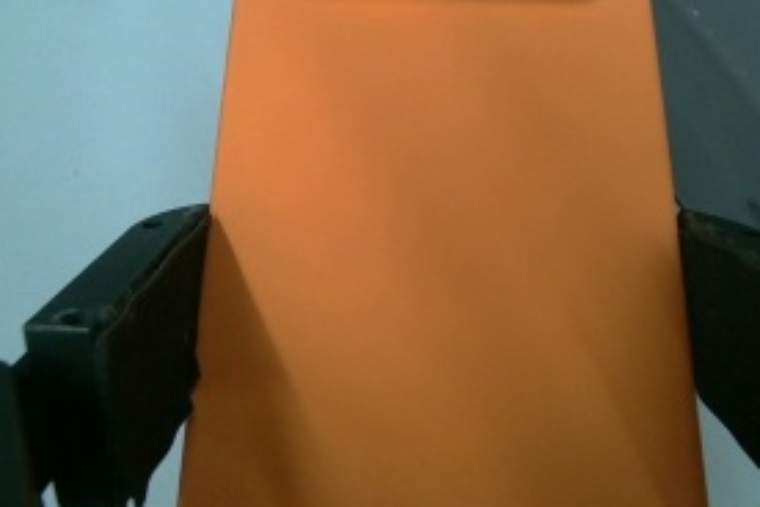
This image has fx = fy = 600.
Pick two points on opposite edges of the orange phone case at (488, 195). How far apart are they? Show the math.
True span: about 6.5 cm
Endpoints: (213, 195), (673, 195)
Apparent span = 673 - 213 = 460 px
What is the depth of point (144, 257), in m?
0.072
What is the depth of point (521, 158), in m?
0.085
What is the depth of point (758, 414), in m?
0.069
